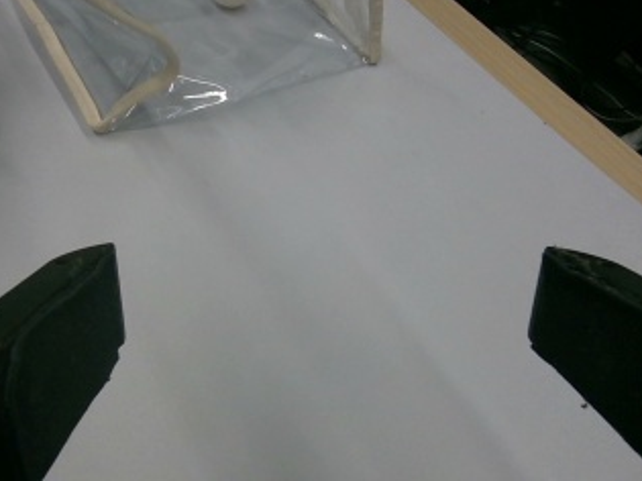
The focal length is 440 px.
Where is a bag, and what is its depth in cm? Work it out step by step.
Location: (231, 54)
Edge pixels: (51, 62), (376, 62)
Span in the image = 376 - 51 = 325 px
Real span ≈ 25.5 cm
Depth = focal length * real span / span in the image = 440 * 25.5 / 325 = 34.5 cm
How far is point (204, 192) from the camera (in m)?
0.283
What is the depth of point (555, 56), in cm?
160.3
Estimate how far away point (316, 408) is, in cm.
22.5
